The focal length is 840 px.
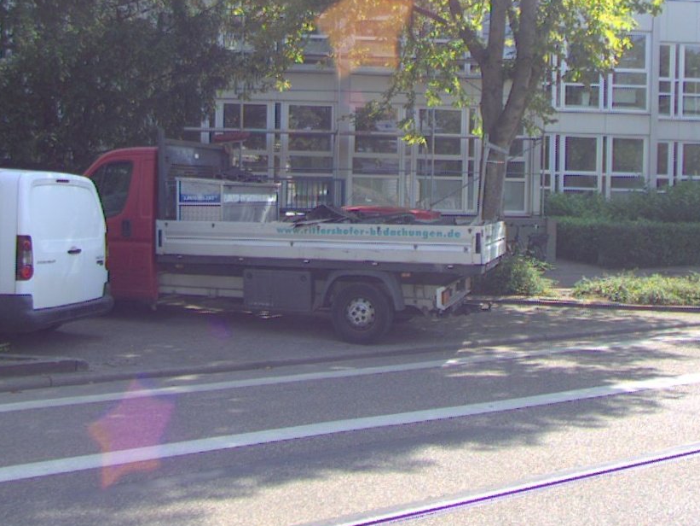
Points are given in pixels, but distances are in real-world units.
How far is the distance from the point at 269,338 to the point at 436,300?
1.87 m

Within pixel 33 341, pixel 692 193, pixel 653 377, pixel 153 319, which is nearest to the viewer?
pixel 653 377

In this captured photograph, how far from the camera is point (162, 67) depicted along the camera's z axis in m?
15.2

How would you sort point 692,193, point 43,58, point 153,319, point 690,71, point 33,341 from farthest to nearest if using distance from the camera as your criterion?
point 690,71
point 692,193
point 43,58
point 153,319
point 33,341

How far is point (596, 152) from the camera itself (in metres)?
31.9

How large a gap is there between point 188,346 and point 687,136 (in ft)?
99.1

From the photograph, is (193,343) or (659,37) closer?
(193,343)

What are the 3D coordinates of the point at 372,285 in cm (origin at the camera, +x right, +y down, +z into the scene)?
(23, 24, 941)

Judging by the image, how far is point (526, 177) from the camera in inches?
950

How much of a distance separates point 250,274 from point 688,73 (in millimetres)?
29172

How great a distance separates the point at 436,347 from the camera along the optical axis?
9.25 m

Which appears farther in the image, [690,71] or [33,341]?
[690,71]

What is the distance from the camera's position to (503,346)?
935 cm

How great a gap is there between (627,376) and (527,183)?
55.2 feet

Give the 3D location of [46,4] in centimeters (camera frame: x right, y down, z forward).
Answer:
(-522, -424, 1382)

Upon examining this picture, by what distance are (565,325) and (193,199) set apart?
4.86 metres

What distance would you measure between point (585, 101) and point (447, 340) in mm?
24395

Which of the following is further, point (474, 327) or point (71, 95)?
point (71, 95)

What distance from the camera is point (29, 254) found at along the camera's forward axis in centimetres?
786

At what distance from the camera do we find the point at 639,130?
32055 millimetres

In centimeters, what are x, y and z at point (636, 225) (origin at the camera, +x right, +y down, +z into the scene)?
(761, -98, 2313)

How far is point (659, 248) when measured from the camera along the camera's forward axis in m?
24.0

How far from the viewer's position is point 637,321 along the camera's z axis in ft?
37.9
